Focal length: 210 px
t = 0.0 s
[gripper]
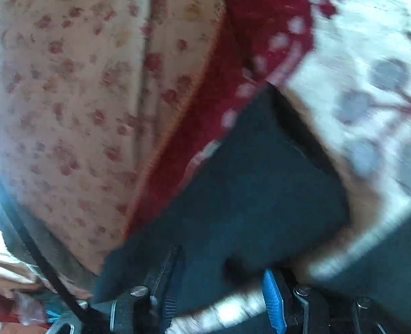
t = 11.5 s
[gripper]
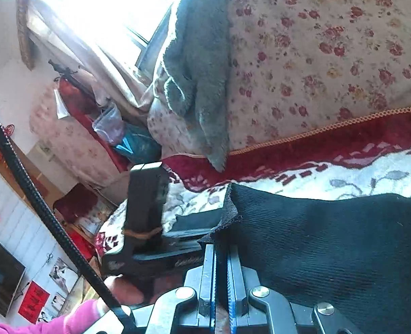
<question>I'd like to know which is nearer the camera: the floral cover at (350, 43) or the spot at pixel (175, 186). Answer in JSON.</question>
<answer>{"result": "floral cover at (350, 43)"}</answer>
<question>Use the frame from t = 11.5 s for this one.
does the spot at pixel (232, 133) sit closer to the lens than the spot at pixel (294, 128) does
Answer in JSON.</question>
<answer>{"result": false}</answer>
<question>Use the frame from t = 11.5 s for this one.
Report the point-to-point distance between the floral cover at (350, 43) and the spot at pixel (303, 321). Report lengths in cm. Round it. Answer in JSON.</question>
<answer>{"result_cm": 43}</answer>
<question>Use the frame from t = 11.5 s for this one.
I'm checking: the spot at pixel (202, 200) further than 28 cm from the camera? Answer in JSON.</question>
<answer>{"result": true}</answer>
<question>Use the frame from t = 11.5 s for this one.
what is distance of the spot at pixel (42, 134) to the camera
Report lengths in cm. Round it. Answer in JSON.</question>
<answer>{"result_cm": 152}</answer>
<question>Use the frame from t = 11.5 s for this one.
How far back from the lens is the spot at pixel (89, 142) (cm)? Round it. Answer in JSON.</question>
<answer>{"result_cm": 147}</answer>
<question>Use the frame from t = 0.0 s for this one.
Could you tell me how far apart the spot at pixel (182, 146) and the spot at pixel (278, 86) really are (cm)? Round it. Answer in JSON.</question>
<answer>{"result_cm": 15}</answer>
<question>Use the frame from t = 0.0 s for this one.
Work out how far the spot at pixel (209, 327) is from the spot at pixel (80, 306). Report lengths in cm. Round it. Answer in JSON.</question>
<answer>{"result_cm": 12}</answer>
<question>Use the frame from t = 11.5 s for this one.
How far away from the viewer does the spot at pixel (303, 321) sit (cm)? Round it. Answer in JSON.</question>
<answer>{"result_cm": 5}</answer>
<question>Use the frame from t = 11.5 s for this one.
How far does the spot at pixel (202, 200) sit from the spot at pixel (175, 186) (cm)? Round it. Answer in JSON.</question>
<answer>{"result_cm": 16}</answer>
